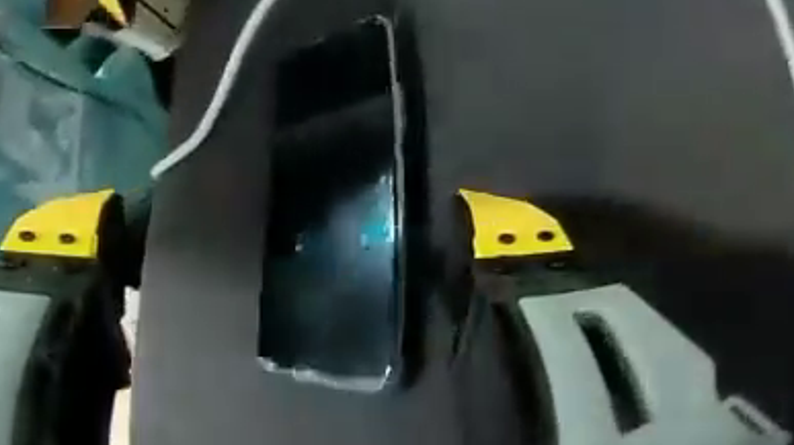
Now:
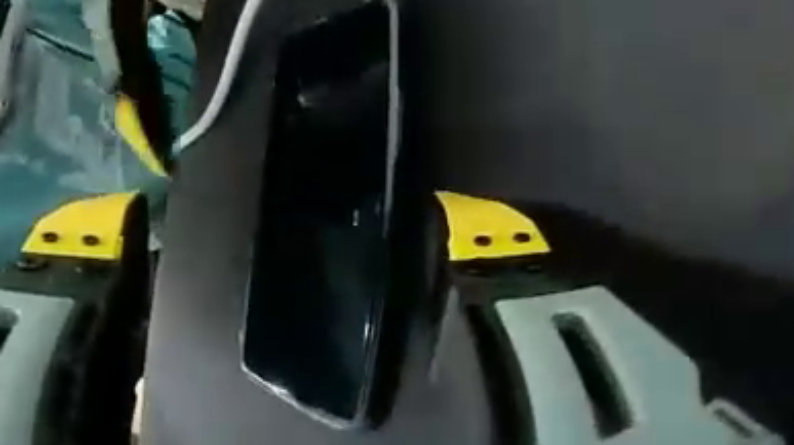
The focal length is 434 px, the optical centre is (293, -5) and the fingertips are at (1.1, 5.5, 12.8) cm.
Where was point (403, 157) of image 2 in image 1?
[405, 145]
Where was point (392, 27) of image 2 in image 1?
[390, 41]
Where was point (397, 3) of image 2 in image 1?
[391, 21]
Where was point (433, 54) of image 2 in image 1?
[423, 61]
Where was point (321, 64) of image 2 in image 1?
[325, 72]
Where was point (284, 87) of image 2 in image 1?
[291, 90]
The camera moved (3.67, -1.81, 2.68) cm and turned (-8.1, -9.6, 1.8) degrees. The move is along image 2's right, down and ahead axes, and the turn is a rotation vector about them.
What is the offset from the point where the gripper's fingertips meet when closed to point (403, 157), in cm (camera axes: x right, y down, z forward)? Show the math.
In image 1: (405, 145)
Lens distortion: small
Corrected for the turn = (405, 145) rotated by (8.1, 9.6, -1.8) degrees = (485, 81)
Disparity in x = 485 - 403 = 82 px
Pixels from centre = 485 - 293 = 192 px
Depth = (focal length × move right - pixels from centre × move ahead) / disparity = (434 × 3.67 - 192 × 2.68) / 82 = (1592.78 - 514.56) / 82 = 1078.22 / 82 = 13.1 cm
Right of the camera ≈ 3.6 cm
Down from the camera ≈ 5.3 cm
From the fingertips = (right, down, depth) - fingertips = (3.6, 5.3, 13.1) - (1.1, 5.5, 12.8) = (2.5, -0.2, 0.3) cm
Between the fingers? maybe
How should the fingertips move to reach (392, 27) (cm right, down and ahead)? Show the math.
In image 1: (390, 41)
Lens distortion: small
Corrected for the turn = (390, 41) rotated by (8.1, 9.6, -1.8) degrees = (470, -24)
Disparity in x = 470 - 392 = 78 px
Pixels from centre = 470 - 293 = 177 px
Depth = (focal length × move right - pixels from centre × move ahead) / disparity = (434 × 3.67 - 177 × 2.68) / 78 = (1592.78 - 474.36) / 78 = 1118.42 / 78 = 14.3 cm
Right of the camera = (x - centre x) × depth / focal length = (392 - 293) × 14.3 / 434 = 3.3 cm
Down from the camera = (y - centre y) × depth / focal length = (27 - (-5)) × 14.3 / 434 = 1.1 cm
From the fingertips = (right, down, depth) - fingertips = (3.3, 1.1, 14.3) - (1.1, 5.5, 12.8) = (2.2, -4.4, 1.5) cm
Between the fingers? no
